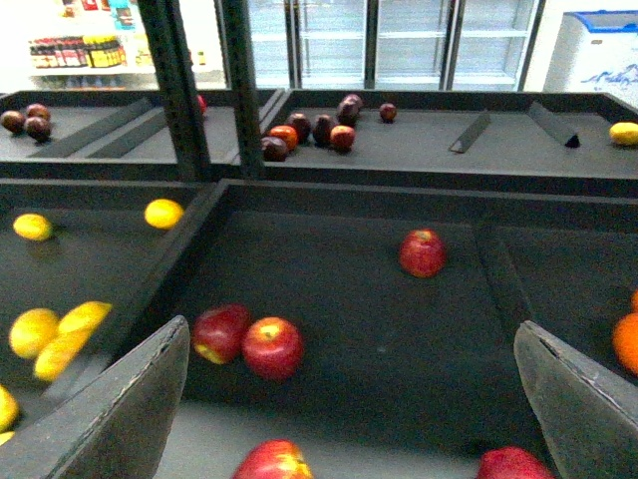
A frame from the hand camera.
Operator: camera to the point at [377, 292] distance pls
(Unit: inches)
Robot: Approx. 27.7 inches
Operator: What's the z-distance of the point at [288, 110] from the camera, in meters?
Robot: Approx. 1.553 meters
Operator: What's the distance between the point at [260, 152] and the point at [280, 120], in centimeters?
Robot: Approx. 56.7 centimeters
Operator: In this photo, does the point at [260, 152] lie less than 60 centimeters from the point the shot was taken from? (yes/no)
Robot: No
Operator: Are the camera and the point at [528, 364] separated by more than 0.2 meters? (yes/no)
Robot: No
